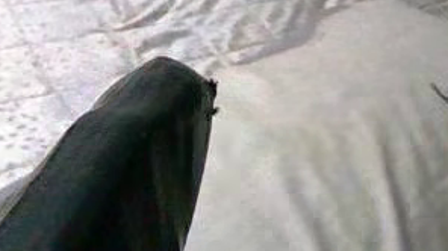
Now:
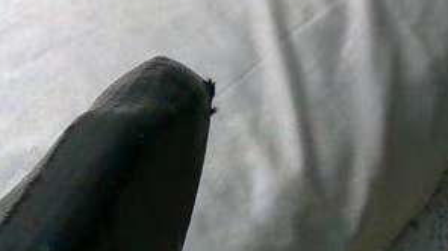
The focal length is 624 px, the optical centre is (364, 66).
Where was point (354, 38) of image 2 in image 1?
out of view
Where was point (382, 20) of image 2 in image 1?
out of view
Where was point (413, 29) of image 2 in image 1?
out of view
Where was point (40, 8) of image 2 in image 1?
out of view
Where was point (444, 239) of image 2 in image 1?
out of view
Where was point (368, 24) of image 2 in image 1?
out of view
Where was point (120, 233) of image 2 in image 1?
on the gripper
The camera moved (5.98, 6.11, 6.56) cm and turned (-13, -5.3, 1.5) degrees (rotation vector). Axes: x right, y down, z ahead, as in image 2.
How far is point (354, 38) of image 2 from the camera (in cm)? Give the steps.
Match in image 1: out of view, so can't triangulate
Estimated depth ≈ 33.3 cm
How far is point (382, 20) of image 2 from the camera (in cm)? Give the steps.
Match in image 1: out of view, so can't triangulate
Estimated depth ≈ 34.4 cm
